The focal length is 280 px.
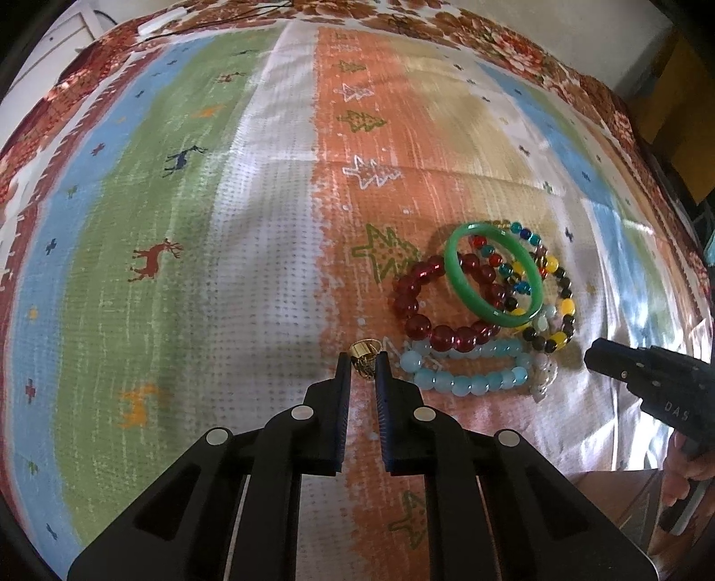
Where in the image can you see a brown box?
(626, 496)

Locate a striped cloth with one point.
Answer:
(179, 268)

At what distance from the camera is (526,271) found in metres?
0.163

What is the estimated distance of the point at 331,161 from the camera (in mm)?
180

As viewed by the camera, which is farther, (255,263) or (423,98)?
(423,98)

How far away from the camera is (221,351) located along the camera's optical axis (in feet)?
0.385

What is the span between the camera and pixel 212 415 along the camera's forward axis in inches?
4.12

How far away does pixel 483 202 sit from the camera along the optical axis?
0.634 ft

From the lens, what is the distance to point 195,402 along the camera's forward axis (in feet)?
0.345

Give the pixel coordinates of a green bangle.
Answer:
(494, 273)

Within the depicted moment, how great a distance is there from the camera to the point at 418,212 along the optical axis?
0.176 m

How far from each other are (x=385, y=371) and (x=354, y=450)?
1.89 inches

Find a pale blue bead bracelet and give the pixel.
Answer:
[469,371]

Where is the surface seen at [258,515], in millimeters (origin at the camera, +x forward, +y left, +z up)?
(41, 22, -47)

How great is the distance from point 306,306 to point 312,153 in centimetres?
11.8

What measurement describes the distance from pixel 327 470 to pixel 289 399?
0.056 m

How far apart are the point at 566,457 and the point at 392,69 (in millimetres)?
444

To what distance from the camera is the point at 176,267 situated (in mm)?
127

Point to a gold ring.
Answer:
(364, 353)

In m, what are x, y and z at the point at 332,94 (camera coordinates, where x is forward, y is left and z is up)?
(0.218, 0.029, 0.199)

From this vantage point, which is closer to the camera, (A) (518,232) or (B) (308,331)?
(B) (308,331)

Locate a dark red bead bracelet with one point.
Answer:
[440,304]

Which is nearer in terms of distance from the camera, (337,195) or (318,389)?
(318,389)
